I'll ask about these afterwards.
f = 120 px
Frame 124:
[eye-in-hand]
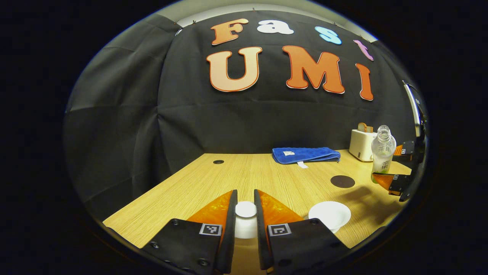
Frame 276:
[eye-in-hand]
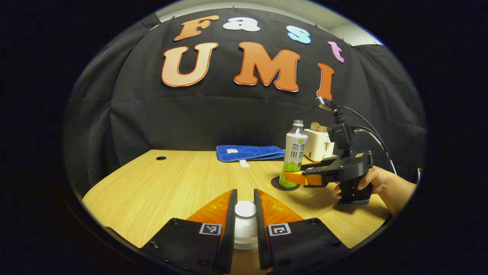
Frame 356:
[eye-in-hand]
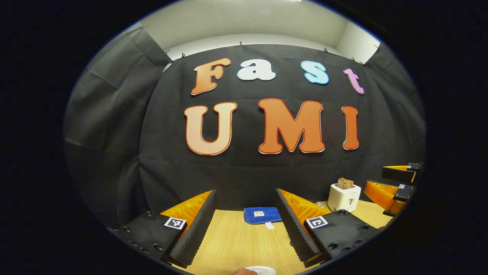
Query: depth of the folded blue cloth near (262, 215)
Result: 20.6 in
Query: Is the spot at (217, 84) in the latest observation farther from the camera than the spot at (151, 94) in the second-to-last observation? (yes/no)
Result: yes
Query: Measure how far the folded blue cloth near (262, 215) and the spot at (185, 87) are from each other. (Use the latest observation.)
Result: 38.3 in
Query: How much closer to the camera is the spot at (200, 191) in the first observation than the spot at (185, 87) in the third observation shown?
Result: 13.2 in
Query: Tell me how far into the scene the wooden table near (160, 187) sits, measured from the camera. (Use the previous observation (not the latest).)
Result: 10.9 in
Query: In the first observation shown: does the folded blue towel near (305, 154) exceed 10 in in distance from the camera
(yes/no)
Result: yes
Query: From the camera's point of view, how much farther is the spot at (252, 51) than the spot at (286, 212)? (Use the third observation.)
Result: 22.6 in
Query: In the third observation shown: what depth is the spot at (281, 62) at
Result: 24.9 in
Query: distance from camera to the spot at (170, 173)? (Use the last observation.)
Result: 24.1 in
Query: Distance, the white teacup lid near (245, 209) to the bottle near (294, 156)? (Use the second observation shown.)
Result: 9.2 in
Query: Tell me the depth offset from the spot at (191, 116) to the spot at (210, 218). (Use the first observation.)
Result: -22.4 in
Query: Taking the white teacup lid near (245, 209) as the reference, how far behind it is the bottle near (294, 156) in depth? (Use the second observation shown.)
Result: 7.6 in
